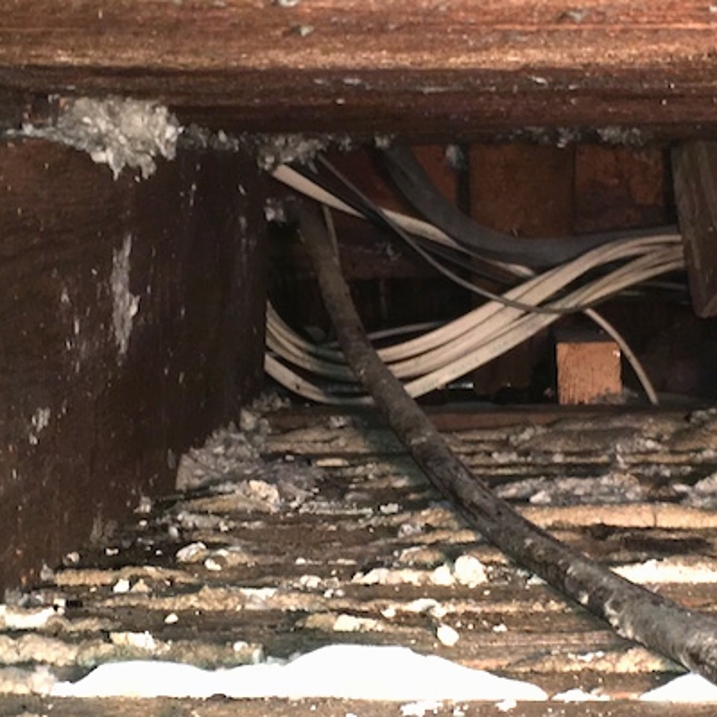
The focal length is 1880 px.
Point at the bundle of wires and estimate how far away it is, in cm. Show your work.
Position in the image: (481, 321)
Edge pixels: (269, 318), (682, 267)
Apparent size = √((682 − 269)² + (318 − 267)²) = 416 px
Real size ≈ 27.0 cm
Depth = focal length × real size ÷ apparent size = 1880 × 27.0 ÷ 416 = 122.0 cm
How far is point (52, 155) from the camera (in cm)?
86.8
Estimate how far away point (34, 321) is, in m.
0.860
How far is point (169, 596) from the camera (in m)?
0.856
